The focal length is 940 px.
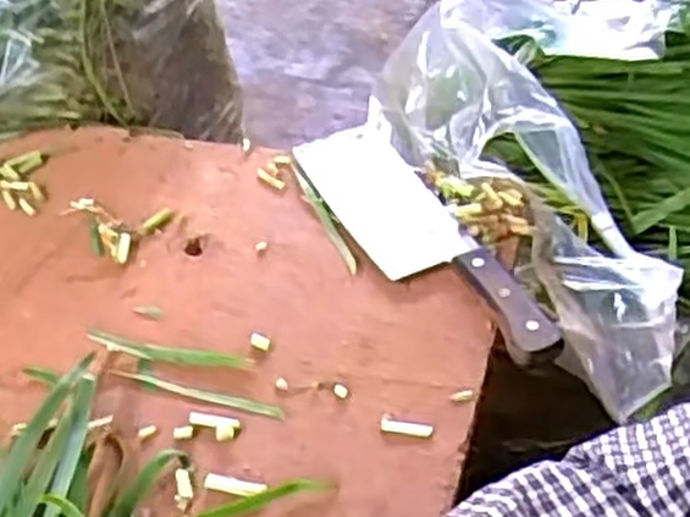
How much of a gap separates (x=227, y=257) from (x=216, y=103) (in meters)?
0.373

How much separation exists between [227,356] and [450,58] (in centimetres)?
30.9

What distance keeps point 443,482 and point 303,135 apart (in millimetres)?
1062

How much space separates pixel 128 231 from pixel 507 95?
29.4cm

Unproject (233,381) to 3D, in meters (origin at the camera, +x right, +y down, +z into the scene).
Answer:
(-0.066, 0.073, 0.559)

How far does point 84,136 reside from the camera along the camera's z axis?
0.795 m

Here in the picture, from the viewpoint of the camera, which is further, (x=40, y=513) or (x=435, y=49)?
(x=435, y=49)

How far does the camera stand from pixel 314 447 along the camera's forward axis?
51.4 cm

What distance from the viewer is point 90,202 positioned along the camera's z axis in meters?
0.714

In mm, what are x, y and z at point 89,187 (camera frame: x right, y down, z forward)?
(-195, -54, 730)

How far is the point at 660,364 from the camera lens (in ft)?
2.032

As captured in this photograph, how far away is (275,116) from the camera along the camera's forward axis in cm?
156.0

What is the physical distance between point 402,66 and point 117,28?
0.830 ft

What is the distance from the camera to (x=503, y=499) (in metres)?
0.337

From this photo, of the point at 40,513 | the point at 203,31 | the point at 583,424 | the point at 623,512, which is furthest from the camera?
the point at 203,31

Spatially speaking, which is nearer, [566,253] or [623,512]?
[623,512]

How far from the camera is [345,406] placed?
53.9 centimetres

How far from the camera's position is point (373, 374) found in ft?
1.828

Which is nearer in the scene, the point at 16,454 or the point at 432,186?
the point at 16,454

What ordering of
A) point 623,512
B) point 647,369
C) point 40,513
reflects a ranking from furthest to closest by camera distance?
point 647,369 → point 40,513 → point 623,512

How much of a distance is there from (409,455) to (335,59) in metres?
1.250

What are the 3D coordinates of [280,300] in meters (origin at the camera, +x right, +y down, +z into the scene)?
(-0.042, 0.027, 0.608)

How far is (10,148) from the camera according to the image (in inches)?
30.97
